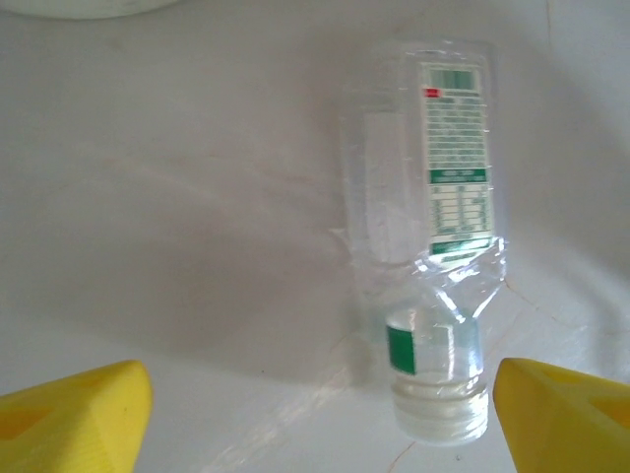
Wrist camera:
Q: How far off is the spot at pixel (37, 69) from the bottle at (433, 247), in centimetres? Leave out the unit.
A: 17.7
Q: Q: distance between the spot at pixel (372, 72) and the spot at pixel (117, 400), in centimetres? Leave out the unit.
A: 13.9
Q: Looking at this photo, is the spot at pixel (117, 400) farther from the camera than the bottle at (433, 247)? Return a boolean.
A: False
Q: distance from camera to the spot at pixel (39, 46), in centimetres? Leave out the unit.
A: 16.1
Q: Depth comparison between the spot at pixel (192, 194) and the spot at pixel (406, 115): which is farther?
A: spot at pixel (192, 194)
Q: how far away is the spot at pixel (192, 194) from the spot at pixel (406, 115)
(in centimetres) Leave out the unit.
A: 9.8
